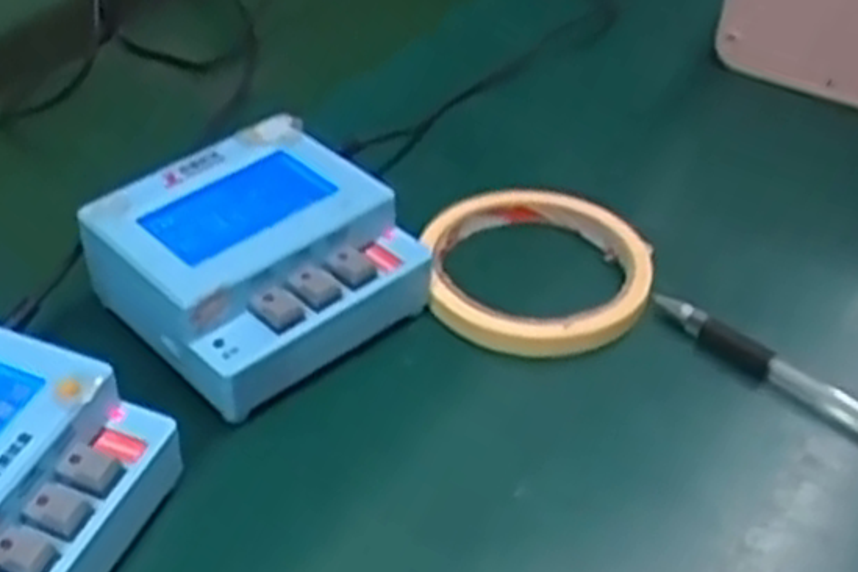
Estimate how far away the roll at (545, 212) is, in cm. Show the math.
Edges: (431, 274), (653, 274)
True size ≈ 9.1 cm
Apparent size = 653 - 431 = 222 px
Focal length ≈ 1110 px
Distance = focal length * true size / apparent size = 1110 * 9.1 / 222 = 45.5 cm
